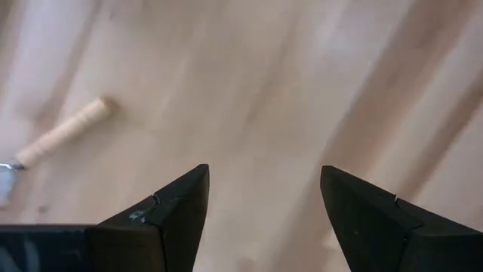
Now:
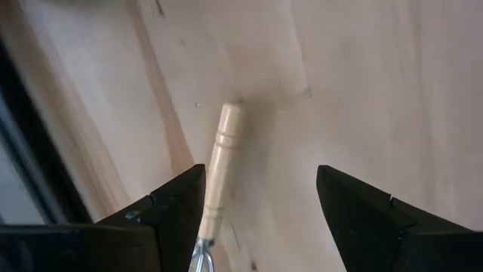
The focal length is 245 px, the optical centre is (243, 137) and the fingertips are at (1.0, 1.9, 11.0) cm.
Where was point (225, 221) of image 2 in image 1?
[47, 163]
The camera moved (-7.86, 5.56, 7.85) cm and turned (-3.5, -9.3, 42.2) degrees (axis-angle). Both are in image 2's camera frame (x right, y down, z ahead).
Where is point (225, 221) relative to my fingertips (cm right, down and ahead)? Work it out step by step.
Same point in image 1: (47, 163)
Lens distortion: small
Corrected for the turn = (47, 163) rotated by (3.5, 9.3, -42.2) degrees = (159, 246)
Parallax in x = 159 − 225 = -66 px
Pixels from centre = 159 − 243 = -84 px
Depth = (focal length × move right − pixels from centre × move ahead) / parallax = (245 × (-7.86) − (-84) × 7.85) / (-66) = (-1925.7 − (-659.4)) / (-66) = -1266.3 / (-66) = 19.2 cm
Right of the camera = (x − centre x) × depth / focal length = (225 − 243) × 19.2 / 245 = -1.4 cm
Down from the camera = (y − centre y) × depth / focal length = (221 − 137) × 19.2 / 245 = 6.6 cm
Offset = (right, down, depth) − fingertips = (-1.4, 6.6, 19.2) − (1.0, 1.9, 11.0) = (-2.4, 4.7, 8.2) cm
Between the fingers? no
